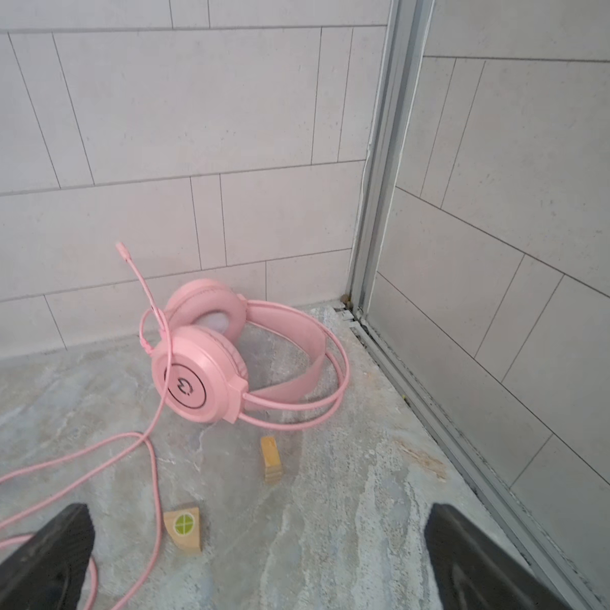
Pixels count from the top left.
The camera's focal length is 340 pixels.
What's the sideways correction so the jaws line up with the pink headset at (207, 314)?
Left: 54mm
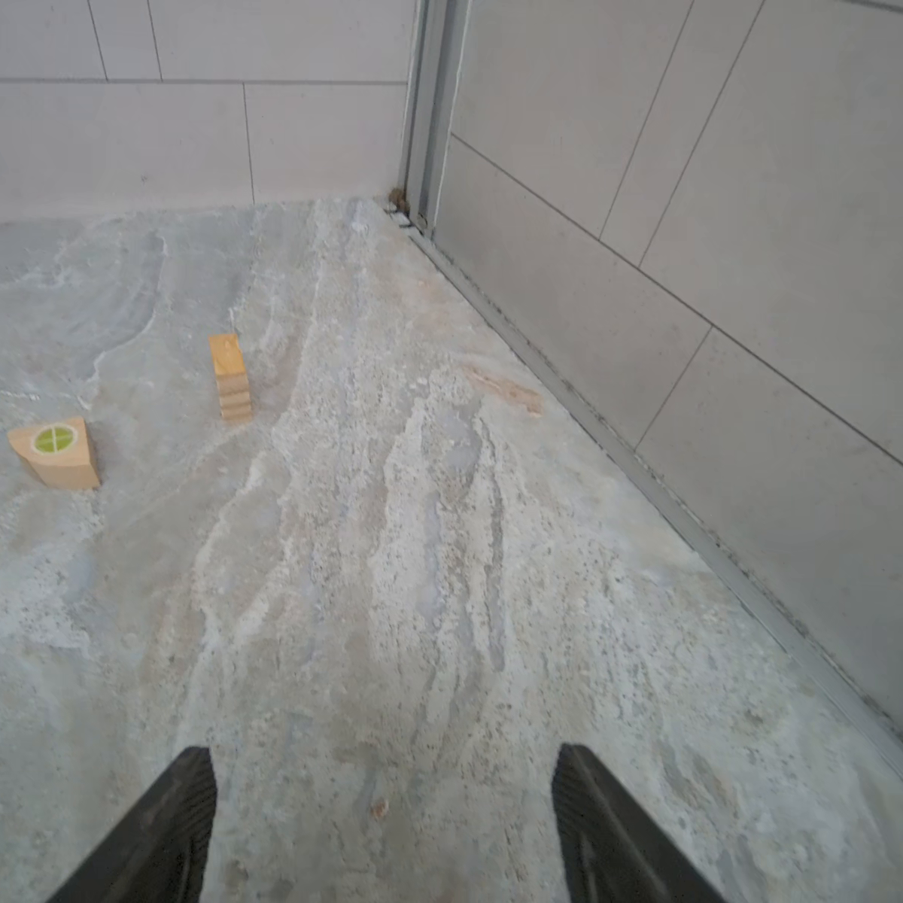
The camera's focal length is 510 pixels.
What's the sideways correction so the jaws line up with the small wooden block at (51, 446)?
Left: 140mm
